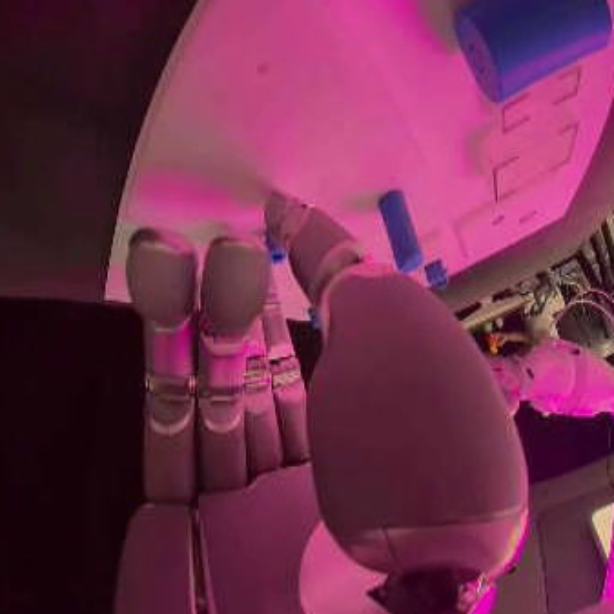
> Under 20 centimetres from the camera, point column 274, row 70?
Yes
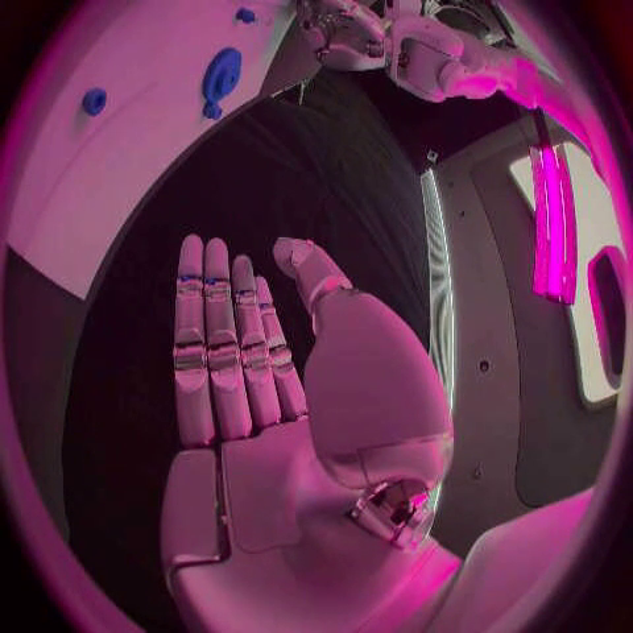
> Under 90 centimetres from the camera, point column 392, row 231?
No
